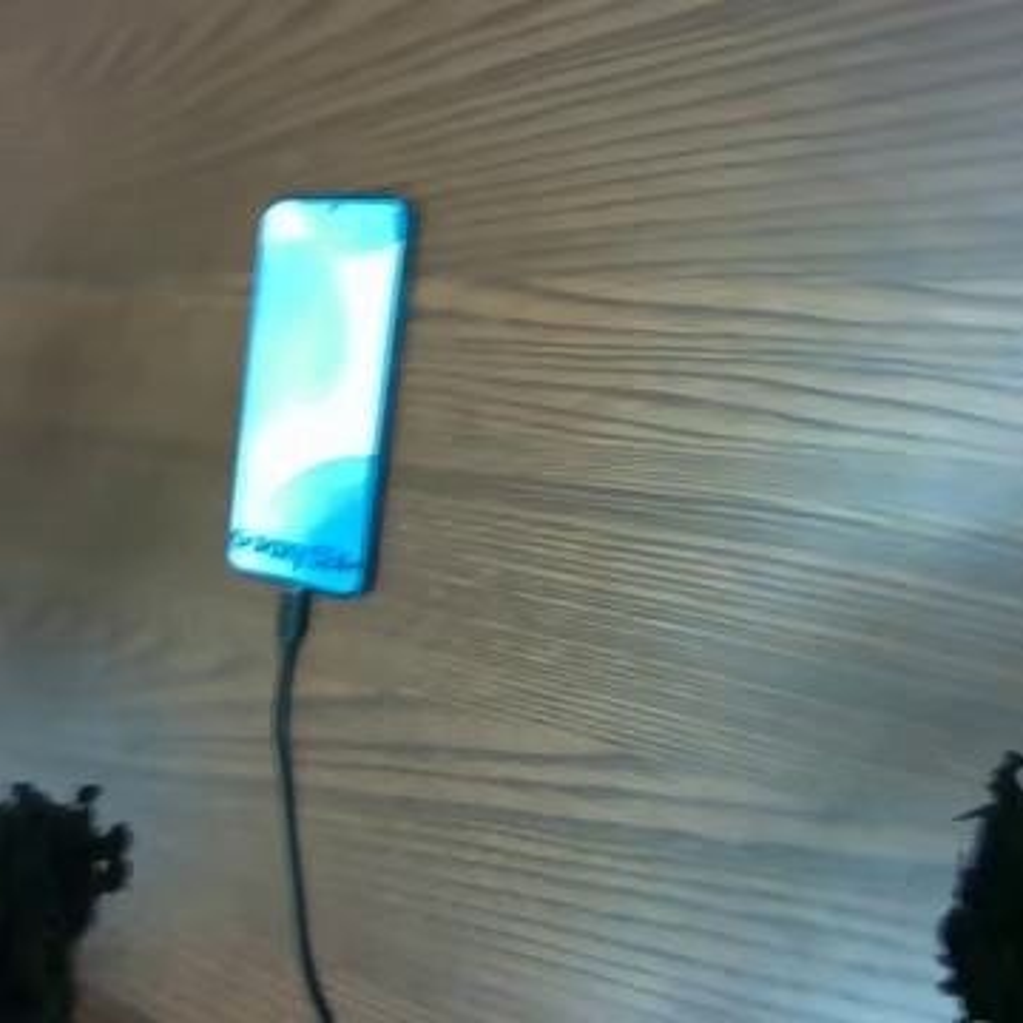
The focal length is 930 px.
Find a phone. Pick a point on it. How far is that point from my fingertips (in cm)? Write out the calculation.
Where the fingertips would meet: pixel (533, 846), depth ~ 9.5 cm
Phone: pixel (331, 274), depth ~ 36.9 cm
Ahead = object depth - fingertip depth = 36.9 - 9.5 = 27.4 cm
Right of the fingertips ~ -8.1 cm
Down from the fingertips ~ -12.8 cm
Total distance = sqrt(ahead**2 + right**2 + down**2) = sqrt(27.4**2 + (-8.1)**2 + (-12.8)**2) = 31.3 cm
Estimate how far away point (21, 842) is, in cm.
8.2
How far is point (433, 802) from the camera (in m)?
0.36
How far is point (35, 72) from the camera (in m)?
0.47
